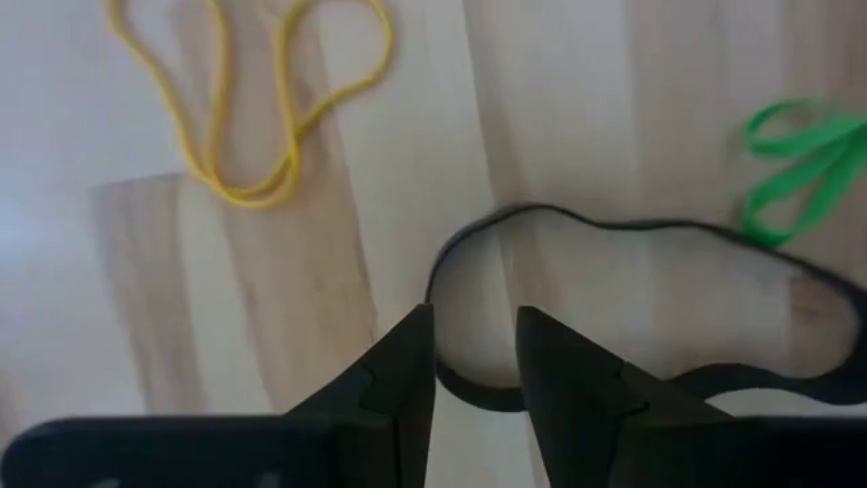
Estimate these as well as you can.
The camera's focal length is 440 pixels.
<question>Should the TCP slide left or right to align with the black strip?</question>
<answer>Confirmed: right.</answer>
<question>wrist camera: gripper needs up or down to point at the black strip?</question>
<answer>Down.</answer>
<question>What is the remaining forward travel for the fingers to reach the black strip?</question>
<answer>I'd say 0.025 m.</answer>
